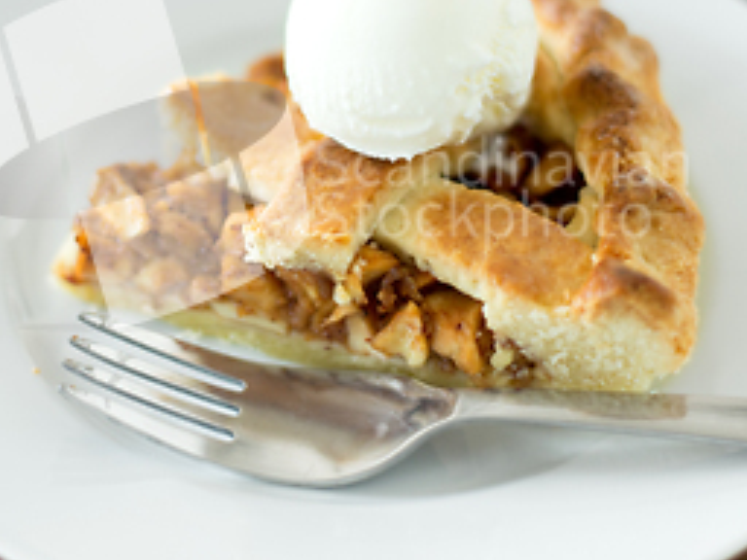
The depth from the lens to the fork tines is 15.3 inches.
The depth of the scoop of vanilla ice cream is 15.4 inches.
